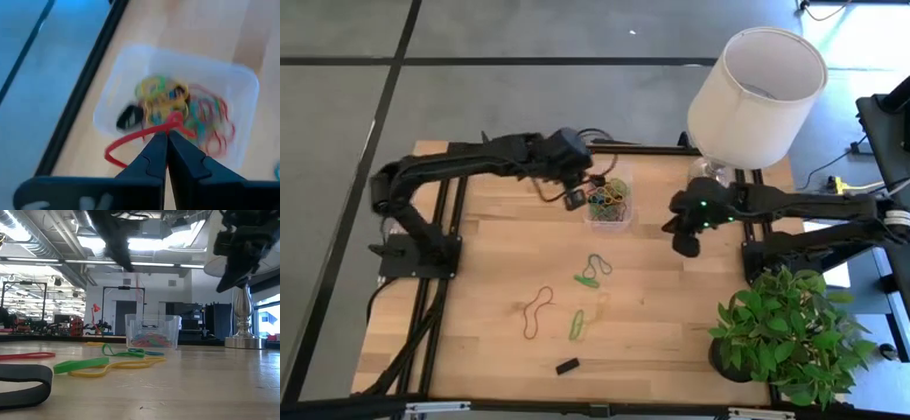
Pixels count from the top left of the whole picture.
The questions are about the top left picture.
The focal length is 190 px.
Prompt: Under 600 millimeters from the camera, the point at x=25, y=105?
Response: no

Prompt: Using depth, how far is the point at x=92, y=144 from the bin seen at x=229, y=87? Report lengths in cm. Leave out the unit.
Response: 25.5

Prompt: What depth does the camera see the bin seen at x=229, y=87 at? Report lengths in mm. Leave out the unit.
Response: 314

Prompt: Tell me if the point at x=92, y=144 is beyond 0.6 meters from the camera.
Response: no

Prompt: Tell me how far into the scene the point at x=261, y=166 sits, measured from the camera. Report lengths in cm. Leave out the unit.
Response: 27.1

